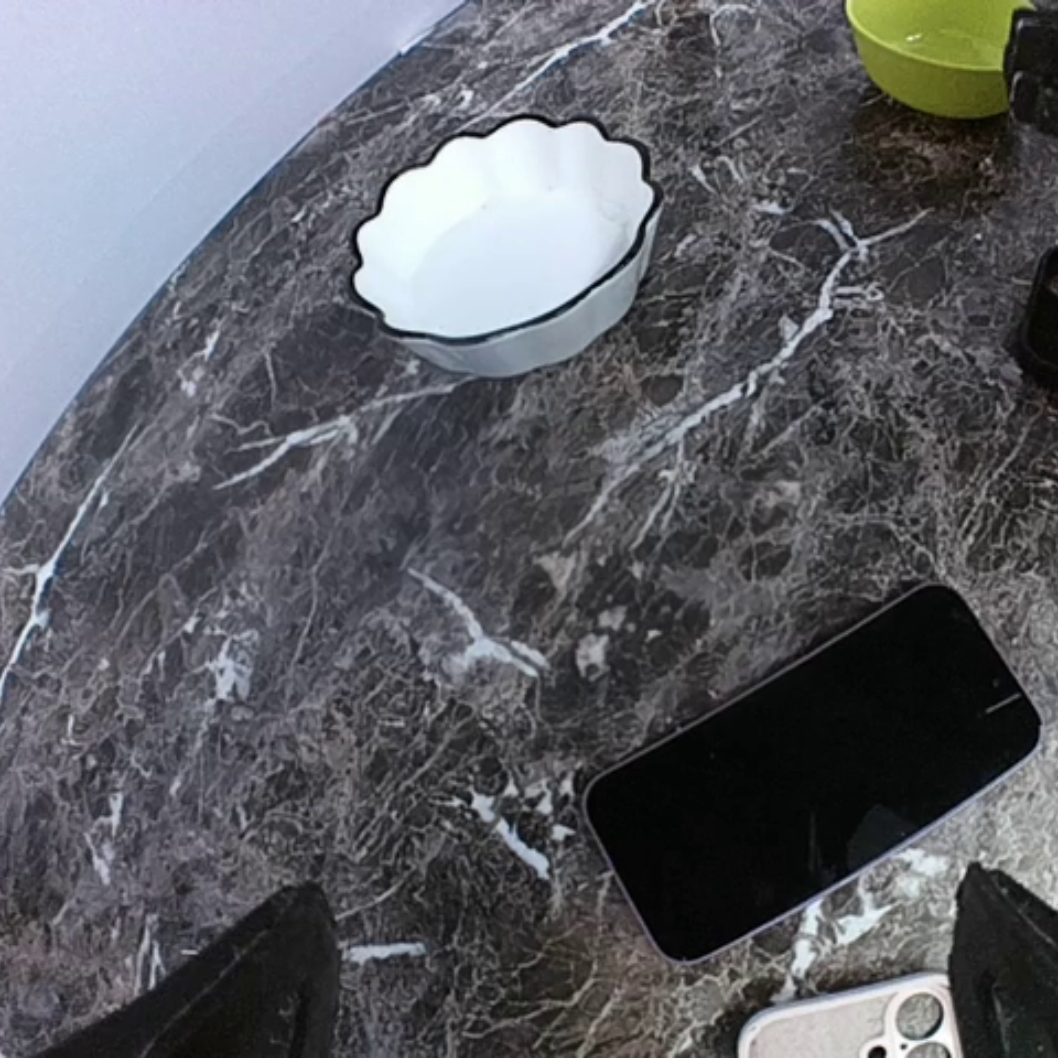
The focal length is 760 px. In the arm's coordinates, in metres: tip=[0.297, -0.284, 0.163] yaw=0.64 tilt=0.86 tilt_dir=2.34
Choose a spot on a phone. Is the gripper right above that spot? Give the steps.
Phone: pixel (750, 814)
Spot straight below the gripper: (709, 890)
Error right in the image ≈ 0.014 m
Error up in the image ≈ 0.024 m
Image right, in the arm's axes = (cos(yaw), sin(yaw)) = (cos(0.64), sin(0.64)) = (0.802, 0.597)
Image up, in the arm's axes = (-sin(yaw), cos(yaw)) = (-0.597, 0.802)
Move = error right × image right + error up × image up = 0.014 × (0.802, 0.597) + 0.024 × (-0.597, 0.802) = (-0.003, 0.028) m
Goal = tip + move = (0.297, -0.284) + (-0.003, 0.028) = (0.294, -0.256) m
Distance to move = √((-0.003)² + 0.028²) = 0.028 m
Lined up (within 0.02 m)? 0.028 ≥ 0.02, so no
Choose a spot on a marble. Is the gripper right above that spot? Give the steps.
Marble: pixel (320, 607)
Spot straight below the gripper: (709, 890)
Error right in the image ≈ -0.154 m
Error up in the image ≈ 0.107 m
Image right, in the arm's axes = (cos(yaw), sin(yaw)) = (cos(0.64), sin(0.64)) = (0.802, 0.597)
Image up, in the arm's axes = (-sin(yaw), cos(yaw)) = (-0.597, 0.802)
Move = error right × image right + error up × image up = -0.154 × (0.802, 0.597) + 0.107 × (-0.597, 0.802) = (-0.187, -0.006) m
Goal = tip + move = (0.297, -0.284) + (-0.187, -0.006) = (0.110, -0.290) m
Distance to move = √((-0.187)² + (-0.006)²) = 0.187 m
Lined up (within 0.02 m)? 0.187 ≥ 0.02, so no
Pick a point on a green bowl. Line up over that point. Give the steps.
Green bowl: pixel (946, 67)
Spot straight below the gripper: (709, 890)
Error right in the image ≈ 0.138 m
Error up in the image ≈ 0.330 m
Image right, in the arm's axes = (cos(yaw), sin(yaw)) = (cos(0.64), sin(0.64)) = (0.802, 0.597)
Image up, in the arm's axes = (-sin(yaw), cos(yaw)) = (-0.597, 0.802)
Move = error right × image right + error up × image up = 0.138 × (0.802, 0.597) + 0.330 × (-0.597, 0.802) = (-0.086, 0.347) m
Goal = tip + move = (0.297, -0.284) + (-0.086, 0.347) = (0.211, 0.063) m
Distance to move = √((-0.086)² + 0.347²) = 0.357 m
Lined up to begin with (within 0.02 m)? 0.357 ≥ 0.02, so no
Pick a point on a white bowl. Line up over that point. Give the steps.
White bowl: pixel (505, 252)
Spot straight below the gripper: (709, 890)
Error right in the image ≈ -0.081 m
Error up in the image ≈ 0.272 m
Image right, in the arm's axes = (cos(yaw), sin(yaw)) = (cos(0.64), sin(0.64)) = (0.802, 0.597)
Image up, in the arm's axes = (-sin(yaw), cos(yaw)) = (-0.597, 0.802)
Move = error right × image right + error up × image up = -0.081 × (0.802, 0.597) + 0.272 × (-0.597, 0.802) = (-0.227, 0.170) m
Goal = tip + move = (0.297, -0.284) + (-0.227, 0.170) = (0.070, -0.114) m
Distance to move = √((-0.227)² + 0.170²) = 0.284 m
Lined up to begin with (within 0.02 m)? 0.284 ≥ 0.02, so no
